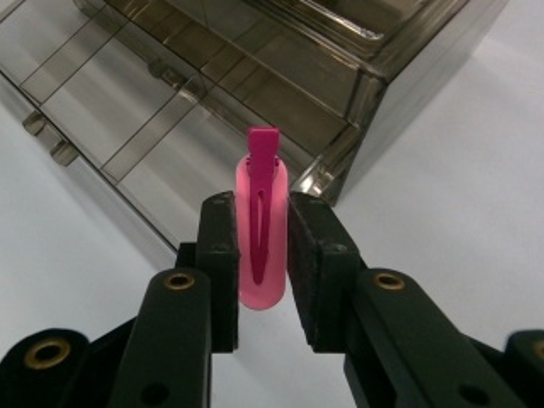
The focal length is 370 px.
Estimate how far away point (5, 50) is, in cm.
26.4
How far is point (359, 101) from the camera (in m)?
0.117
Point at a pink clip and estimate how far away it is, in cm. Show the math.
Pixel: (260, 174)
Opposite edges: (261, 128), (261, 308)
Size in pixels = 308 - 128 = 180 px
Actual size ≈ 4.6 cm
Depth = focal length · actual size / size in pixels = 370 · 4.6 / 180 = 9.5 cm
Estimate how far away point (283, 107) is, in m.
0.219
